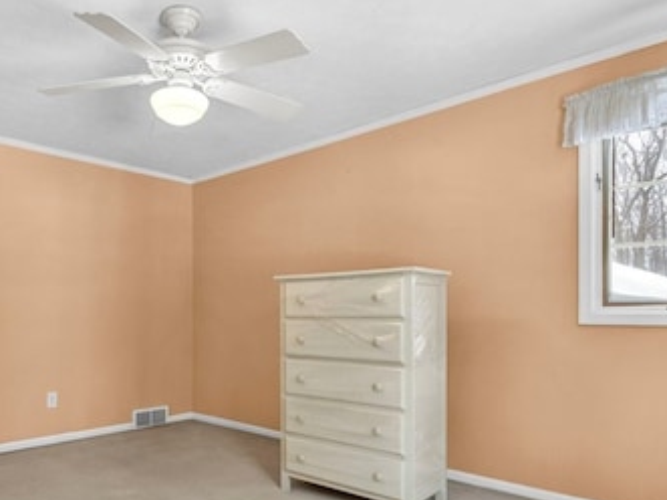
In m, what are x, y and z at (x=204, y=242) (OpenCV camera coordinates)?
(-1.27, -0.06, 5.07)

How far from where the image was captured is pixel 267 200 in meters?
4.64

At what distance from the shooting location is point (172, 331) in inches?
191

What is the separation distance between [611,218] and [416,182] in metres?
1.13

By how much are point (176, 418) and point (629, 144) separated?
12.9 feet

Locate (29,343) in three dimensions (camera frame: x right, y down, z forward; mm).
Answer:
(-2380, 722, 3755)

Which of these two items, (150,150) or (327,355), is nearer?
(327,355)

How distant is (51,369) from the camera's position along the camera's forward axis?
12.7 feet

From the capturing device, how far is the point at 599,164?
10.5 ft

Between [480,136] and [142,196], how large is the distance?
2.86 metres

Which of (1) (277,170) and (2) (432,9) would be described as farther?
(1) (277,170)

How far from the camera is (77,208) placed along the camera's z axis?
4219mm

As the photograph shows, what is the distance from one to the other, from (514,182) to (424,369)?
1.25 m

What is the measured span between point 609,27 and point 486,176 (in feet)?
2.94

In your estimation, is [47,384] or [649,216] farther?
[47,384]

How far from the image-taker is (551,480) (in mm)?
3139

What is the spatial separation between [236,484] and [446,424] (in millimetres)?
1320

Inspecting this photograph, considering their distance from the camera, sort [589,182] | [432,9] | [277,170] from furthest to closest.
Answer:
1. [277,170]
2. [589,182]
3. [432,9]

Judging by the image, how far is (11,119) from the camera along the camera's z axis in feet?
11.3

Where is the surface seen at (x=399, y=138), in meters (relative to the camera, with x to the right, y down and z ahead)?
(0.40, -0.73, 3.91)

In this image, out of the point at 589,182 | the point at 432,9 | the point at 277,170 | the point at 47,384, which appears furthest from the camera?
the point at 277,170

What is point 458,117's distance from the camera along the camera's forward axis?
3669mm

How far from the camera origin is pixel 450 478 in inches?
136
